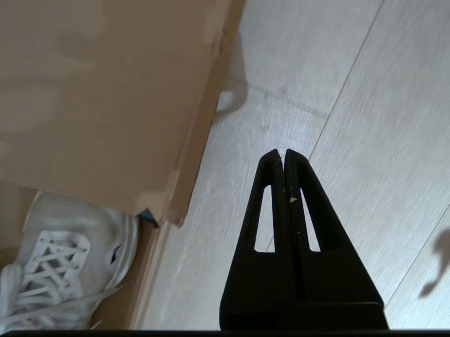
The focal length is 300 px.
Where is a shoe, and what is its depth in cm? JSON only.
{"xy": [67, 270], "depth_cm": 30.7}
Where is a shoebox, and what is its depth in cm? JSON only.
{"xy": [90, 77], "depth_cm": 21.1}
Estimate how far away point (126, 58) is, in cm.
21.4
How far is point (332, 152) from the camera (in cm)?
34.0
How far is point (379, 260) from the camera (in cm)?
39.7
